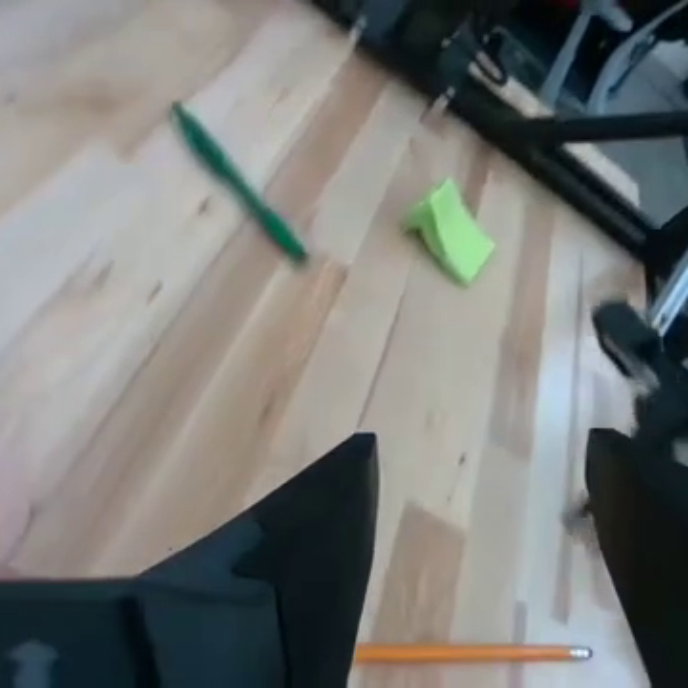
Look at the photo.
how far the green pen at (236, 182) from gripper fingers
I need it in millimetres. 365
